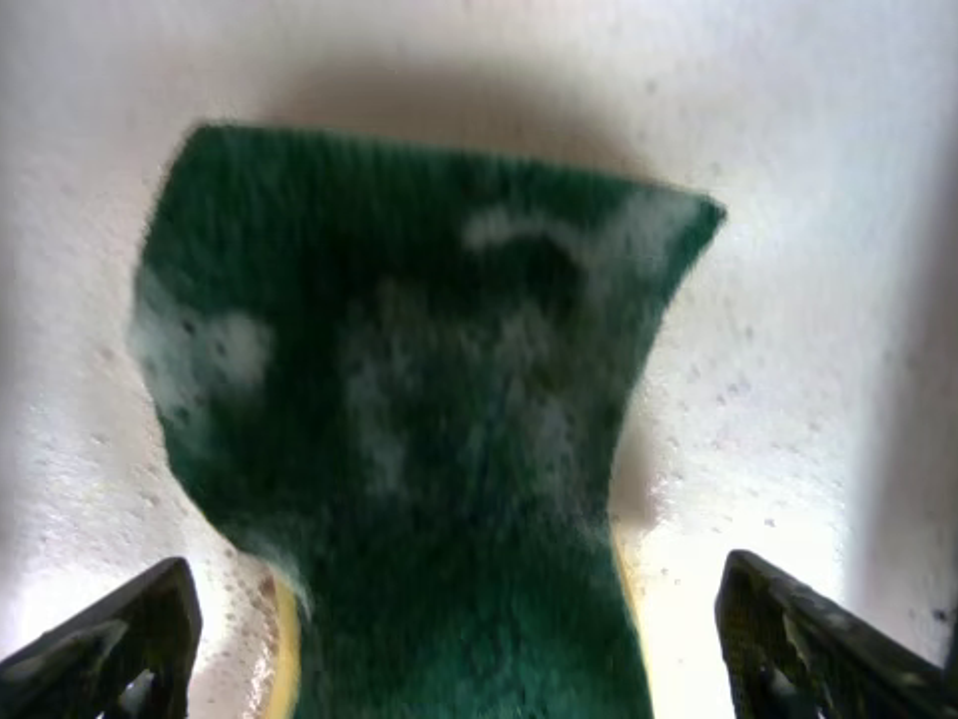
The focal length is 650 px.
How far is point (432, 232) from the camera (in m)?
0.090
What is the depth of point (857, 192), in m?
0.101
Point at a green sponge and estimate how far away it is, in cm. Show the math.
Location: (402, 300)
Edge pixels: (155, 404), (608, 464)
Size in the image = √((608 − 155)² + (464 − 404)²) = 457 px
Physical size ≈ 6.8 cm
Depth = focal length × physical size ÷ size in the image = 650 × 6.8 ÷ 457 = 9.7 cm
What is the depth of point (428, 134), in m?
0.097
